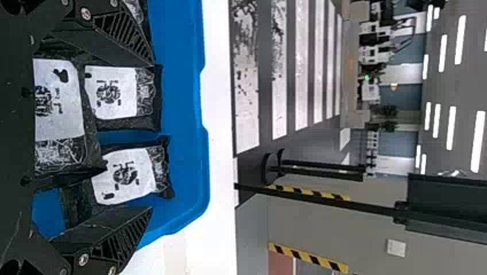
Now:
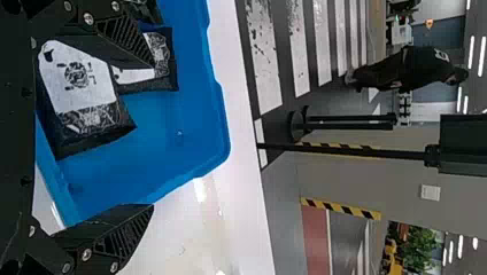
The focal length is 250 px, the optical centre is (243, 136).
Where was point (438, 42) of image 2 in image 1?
[400, 104]
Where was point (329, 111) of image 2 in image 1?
[302, 156]
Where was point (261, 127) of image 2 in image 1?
[236, 167]
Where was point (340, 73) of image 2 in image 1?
[315, 121]
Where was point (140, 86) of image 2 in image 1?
[118, 123]
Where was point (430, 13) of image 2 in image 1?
[394, 77]
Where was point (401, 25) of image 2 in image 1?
[370, 84]
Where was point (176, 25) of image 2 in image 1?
[167, 64]
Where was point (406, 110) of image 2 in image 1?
[372, 161]
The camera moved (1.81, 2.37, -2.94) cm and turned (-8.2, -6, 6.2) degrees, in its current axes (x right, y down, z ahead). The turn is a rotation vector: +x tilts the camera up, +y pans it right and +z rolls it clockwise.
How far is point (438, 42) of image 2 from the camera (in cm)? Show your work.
Same point in image 1: (400, 104)
Lens distortion: small
Without the rotation = (400, 104) rotated by (8.2, 6, -6.2) degrees = (439, 42)
Parallax in x = 439 - 438 = 1 px, too small to triangulate
Depth by eye ~ 924.5 cm
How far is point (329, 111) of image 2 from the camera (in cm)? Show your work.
Same point in image 1: (302, 156)
Lens distortion: small
Without the rotation = (302, 156) rotated by (8.2, 6, -6.2) degrees = (330, 112)
Parallax in x = 330 - 329 = 1 px, too small to triangulate
Depth by eye ~ 353.0 cm
